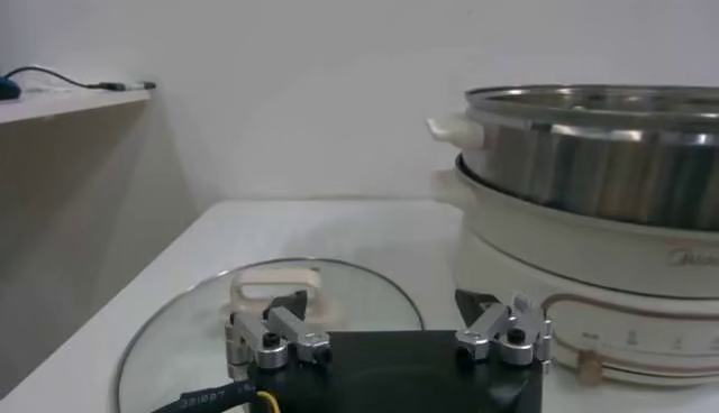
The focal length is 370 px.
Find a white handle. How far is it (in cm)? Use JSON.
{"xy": [455, 129], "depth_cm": 33.3}
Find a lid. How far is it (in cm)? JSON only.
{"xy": [173, 357], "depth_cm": 34.0}
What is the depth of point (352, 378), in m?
0.141
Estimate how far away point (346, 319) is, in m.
0.385
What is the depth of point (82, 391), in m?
0.308
